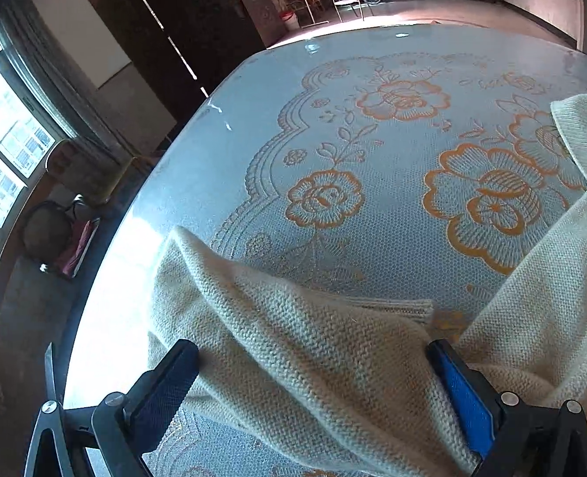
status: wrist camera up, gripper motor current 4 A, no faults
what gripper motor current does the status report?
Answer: The gripper motor current is reported as 4 A.
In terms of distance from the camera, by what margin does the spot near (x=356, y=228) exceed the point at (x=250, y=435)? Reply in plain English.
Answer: The spot near (x=356, y=228) is farther by 4.9 cm.
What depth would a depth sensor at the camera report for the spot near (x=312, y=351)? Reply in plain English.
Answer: 9.4 cm or so.
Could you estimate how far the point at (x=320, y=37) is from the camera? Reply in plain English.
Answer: The depth is 46.4 cm.
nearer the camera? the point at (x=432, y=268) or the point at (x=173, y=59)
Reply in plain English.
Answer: The point at (x=432, y=268) is closer to the camera.
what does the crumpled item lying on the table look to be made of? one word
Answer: Fabric
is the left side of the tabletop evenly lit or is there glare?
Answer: Glare near the left edge
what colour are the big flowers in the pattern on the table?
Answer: Orange-brown
